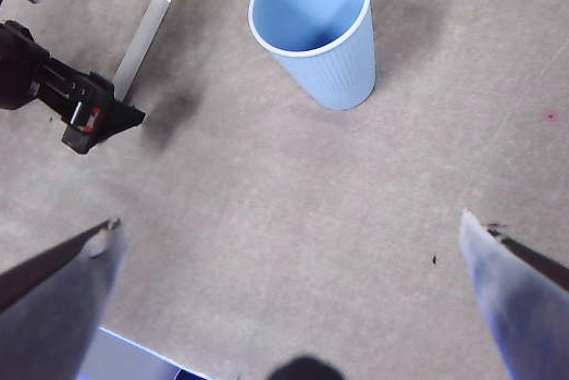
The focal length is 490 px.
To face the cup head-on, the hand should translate 0 inches to the right and 1 inch up.
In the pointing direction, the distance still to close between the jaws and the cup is 11 inches.
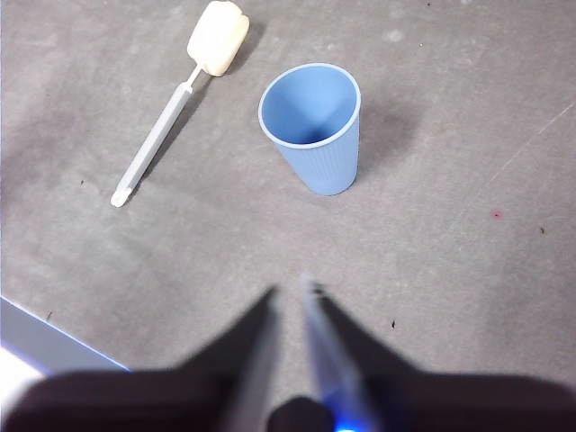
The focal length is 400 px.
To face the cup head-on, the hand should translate 1 inch to the right and 1 inch up.
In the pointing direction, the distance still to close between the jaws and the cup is 11 inches.
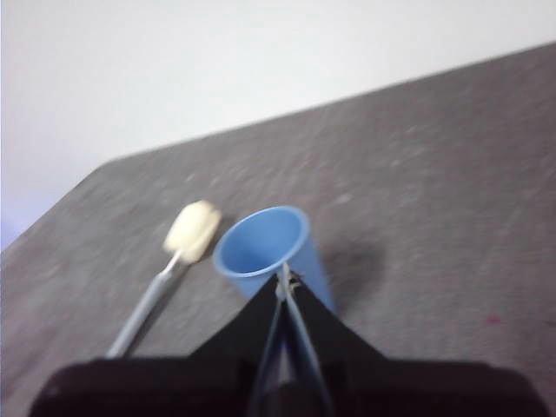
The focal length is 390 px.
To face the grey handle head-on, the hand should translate 6 inches to the left and 7 inches down.
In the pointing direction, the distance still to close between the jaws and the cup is 8 inches.
